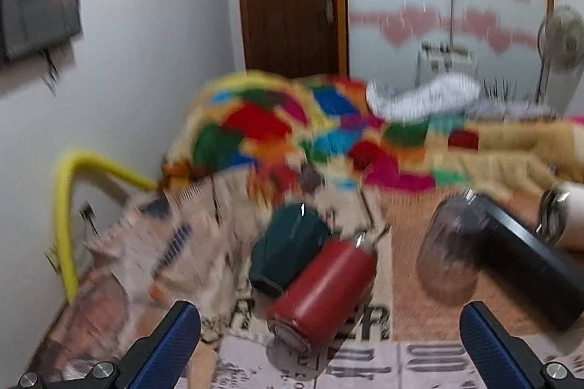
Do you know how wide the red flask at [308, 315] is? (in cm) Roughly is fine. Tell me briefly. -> Width-wise, the red flask at [308, 315] comes in at 6 cm.
